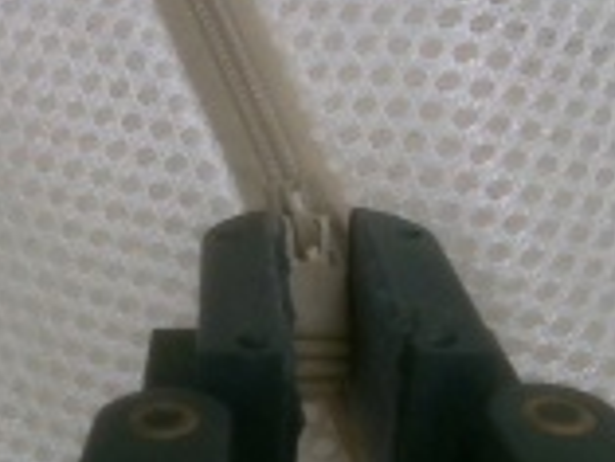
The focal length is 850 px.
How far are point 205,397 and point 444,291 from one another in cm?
2.7

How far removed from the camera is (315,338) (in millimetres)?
96

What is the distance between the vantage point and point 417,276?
0.09 metres

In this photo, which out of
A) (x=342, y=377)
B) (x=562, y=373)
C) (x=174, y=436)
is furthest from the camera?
(x=562, y=373)

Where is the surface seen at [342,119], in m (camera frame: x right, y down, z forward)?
(0.005, -0.015, 0.118)

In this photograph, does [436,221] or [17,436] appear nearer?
[17,436]

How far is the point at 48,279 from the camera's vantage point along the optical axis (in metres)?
0.11

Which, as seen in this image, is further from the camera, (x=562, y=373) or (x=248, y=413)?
(x=562, y=373)

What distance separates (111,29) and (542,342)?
7.2cm

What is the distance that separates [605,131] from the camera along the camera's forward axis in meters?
0.14

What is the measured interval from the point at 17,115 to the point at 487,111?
0.07 metres

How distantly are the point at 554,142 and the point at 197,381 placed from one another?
8.3 cm

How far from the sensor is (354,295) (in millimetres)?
94

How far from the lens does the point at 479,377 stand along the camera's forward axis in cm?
7.5

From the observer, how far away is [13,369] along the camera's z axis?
0.11m

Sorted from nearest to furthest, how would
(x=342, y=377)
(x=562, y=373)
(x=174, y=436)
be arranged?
(x=174, y=436) → (x=342, y=377) → (x=562, y=373)

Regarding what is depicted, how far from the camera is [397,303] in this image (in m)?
0.08

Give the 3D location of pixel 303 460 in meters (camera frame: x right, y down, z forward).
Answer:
(-0.001, 0.026, 0.097)

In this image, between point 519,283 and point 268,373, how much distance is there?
0.06 metres

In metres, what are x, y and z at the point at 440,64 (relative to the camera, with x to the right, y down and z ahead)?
(0.020, -0.026, 0.134)

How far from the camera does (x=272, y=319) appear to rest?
0.255 feet

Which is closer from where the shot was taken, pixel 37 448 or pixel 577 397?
pixel 577 397
